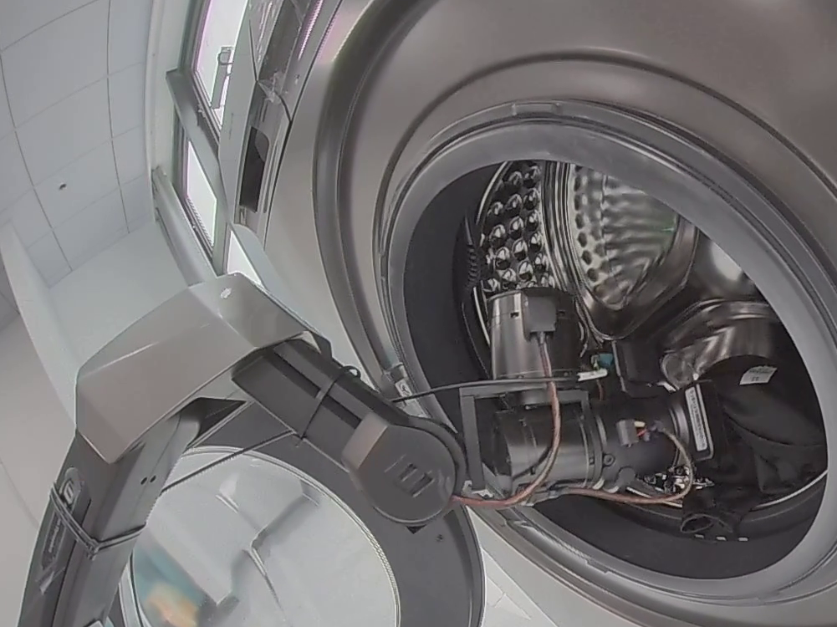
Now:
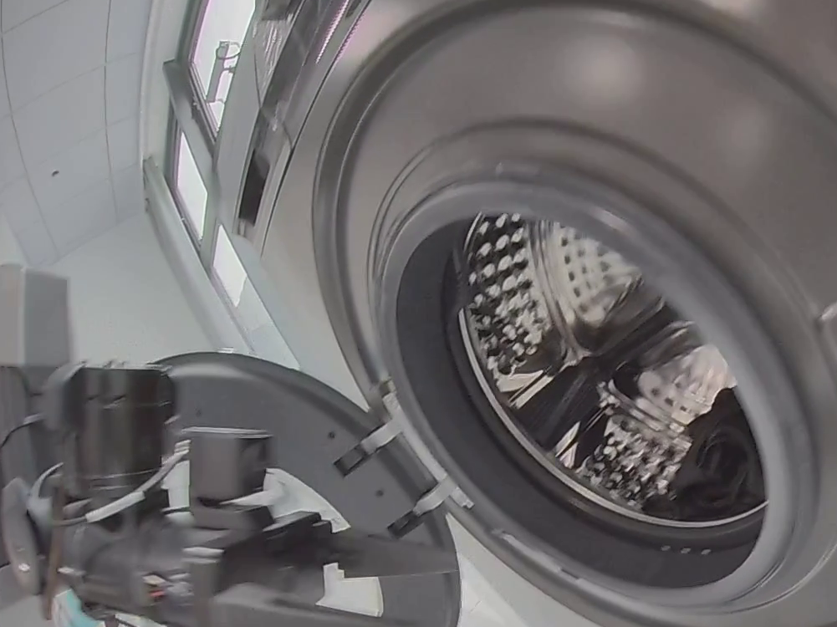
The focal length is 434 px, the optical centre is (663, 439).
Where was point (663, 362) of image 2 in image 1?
[687, 344]
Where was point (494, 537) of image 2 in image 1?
[515, 529]
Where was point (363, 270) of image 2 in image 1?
[370, 246]
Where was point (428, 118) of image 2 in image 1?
[437, 66]
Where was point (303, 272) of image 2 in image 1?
[309, 255]
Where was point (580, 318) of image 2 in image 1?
[598, 302]
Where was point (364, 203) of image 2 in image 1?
[369, 171]
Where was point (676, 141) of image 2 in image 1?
[723, 60]
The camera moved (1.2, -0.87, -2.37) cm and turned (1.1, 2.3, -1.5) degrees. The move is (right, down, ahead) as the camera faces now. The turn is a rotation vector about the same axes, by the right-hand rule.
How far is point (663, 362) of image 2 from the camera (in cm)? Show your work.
In image 1: (687, 344)
Lens distortion: small
Without the rotation = (687, 344) rotated by (-1.1, -2.3, 1.5) degrees = (672, 353)
Parallax in x = 672 - 663 = 9 px, too small to triangulate
Depth: about 56.7 cm
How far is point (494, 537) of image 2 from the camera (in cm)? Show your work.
In image 1: (515, 529)
Lens distortion: too large to triangulate
Depth: about 43.2 cm
